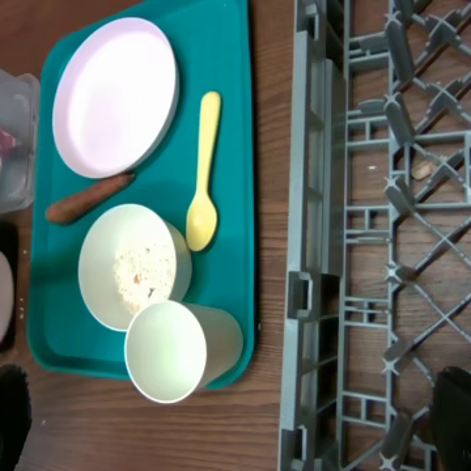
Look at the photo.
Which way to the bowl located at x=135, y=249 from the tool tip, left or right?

Going by the photo, left.

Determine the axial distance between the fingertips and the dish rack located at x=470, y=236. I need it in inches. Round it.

8 inches along the approach axis.

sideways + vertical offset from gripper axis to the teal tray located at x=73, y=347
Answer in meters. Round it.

To line the gripper up with the teal tray located at x=73, y=347 in its own frame, it should move 0.18 meters to the left and 0.25 meters down.

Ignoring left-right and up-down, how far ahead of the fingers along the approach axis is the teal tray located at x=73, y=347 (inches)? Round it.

12 inches ahead.

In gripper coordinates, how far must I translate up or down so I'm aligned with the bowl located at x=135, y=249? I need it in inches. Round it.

The TCP, moving up or down in gripper coordinates to center on the bowl located at x=135, y=249, needs to go 5 inches down.

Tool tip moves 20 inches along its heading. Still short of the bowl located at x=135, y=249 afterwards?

No

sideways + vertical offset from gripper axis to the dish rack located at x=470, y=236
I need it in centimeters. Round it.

To line the gripper up with the dish rack located at x=470, y=236 in its own frame, it should move 17 centimeters to the right and 6 centimeters down.

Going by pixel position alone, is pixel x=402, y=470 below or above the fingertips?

Pixel x=402, y=470 appears below the fingertips in the image.

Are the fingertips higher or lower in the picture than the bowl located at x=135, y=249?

The fingertips are lower in the picture.

